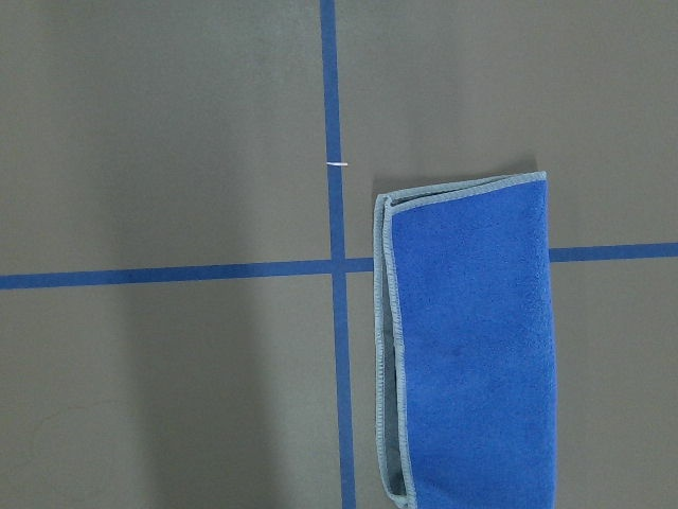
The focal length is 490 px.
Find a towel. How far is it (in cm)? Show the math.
Pixel: (464, 317)
Edge pixels: (376, 342), (553, 340)
Apparent size = √((553 − 376)² + (342 − 340)²) = 177 px
Physical size ≈ 12.5 cm
Depth = focal length × physical size ÷ apparent size = 490 × 12.5 ÷ 177 = 34.6 cm
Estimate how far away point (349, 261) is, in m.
0.350
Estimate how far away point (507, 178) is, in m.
0.337
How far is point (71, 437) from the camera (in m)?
0.354
